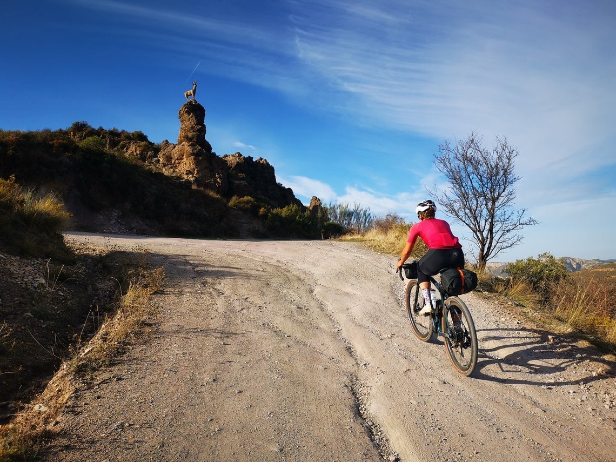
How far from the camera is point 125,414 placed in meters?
3.29

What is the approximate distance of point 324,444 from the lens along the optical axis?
310 centimetres

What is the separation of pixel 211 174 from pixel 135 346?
26.1 metres

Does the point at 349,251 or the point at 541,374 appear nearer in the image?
the point at 541,374

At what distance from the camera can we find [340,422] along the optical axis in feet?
11.2

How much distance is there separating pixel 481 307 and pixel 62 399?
6.97 m

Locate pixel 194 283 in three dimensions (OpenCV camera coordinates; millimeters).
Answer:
(-2295, 1073, 7348)

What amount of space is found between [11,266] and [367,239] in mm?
12687

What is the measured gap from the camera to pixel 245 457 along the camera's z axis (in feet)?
9.44

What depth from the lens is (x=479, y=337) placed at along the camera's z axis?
5754 millimetres

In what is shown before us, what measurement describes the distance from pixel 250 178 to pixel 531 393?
34677 millimetres

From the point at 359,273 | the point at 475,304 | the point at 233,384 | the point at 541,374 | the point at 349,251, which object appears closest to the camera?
the point at 233,384

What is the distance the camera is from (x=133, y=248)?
33.1 ft

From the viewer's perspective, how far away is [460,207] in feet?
55.8

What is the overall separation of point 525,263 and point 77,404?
53.6 feet

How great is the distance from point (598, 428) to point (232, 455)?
3597 mm

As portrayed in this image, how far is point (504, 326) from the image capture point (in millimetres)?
6266

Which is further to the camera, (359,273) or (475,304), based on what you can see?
(359,273)

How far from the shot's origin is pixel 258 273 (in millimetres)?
8672

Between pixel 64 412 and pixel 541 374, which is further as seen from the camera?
pixel 541 374

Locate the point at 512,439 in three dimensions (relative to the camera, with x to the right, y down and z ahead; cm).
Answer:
(190, 193, 337)

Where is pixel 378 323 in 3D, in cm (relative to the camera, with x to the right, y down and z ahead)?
(120, 158, 618)

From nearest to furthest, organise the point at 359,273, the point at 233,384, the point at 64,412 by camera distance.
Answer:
1. the point at 64,412
2. the point at 233,384
3. the point at 359,273
